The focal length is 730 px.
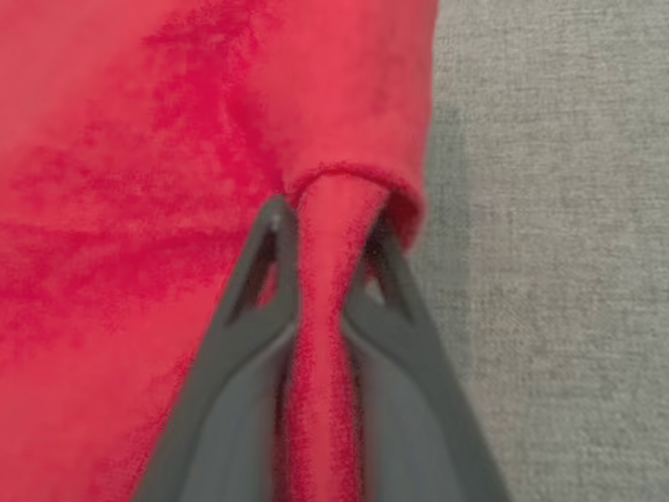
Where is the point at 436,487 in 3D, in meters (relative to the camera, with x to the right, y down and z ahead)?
(0.008, 0.020, 0.065)

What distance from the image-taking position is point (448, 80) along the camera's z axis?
0.643 feet

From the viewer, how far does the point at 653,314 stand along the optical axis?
5.95 inches

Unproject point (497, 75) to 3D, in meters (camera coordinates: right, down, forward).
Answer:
(0.043, -0.047, 0.194)

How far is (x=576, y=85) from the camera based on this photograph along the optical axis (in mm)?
187

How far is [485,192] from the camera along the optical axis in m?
0.174

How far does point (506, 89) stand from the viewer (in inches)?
7.51

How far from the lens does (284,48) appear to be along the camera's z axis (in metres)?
0.107

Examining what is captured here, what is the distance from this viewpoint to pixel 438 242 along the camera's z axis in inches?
6.61

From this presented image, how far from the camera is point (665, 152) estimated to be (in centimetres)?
17.2

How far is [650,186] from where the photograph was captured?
0.167 metres

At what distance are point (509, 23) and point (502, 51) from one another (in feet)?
0.040

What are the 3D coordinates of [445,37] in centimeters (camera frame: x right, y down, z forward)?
(3.2, -6.1, 20.6)
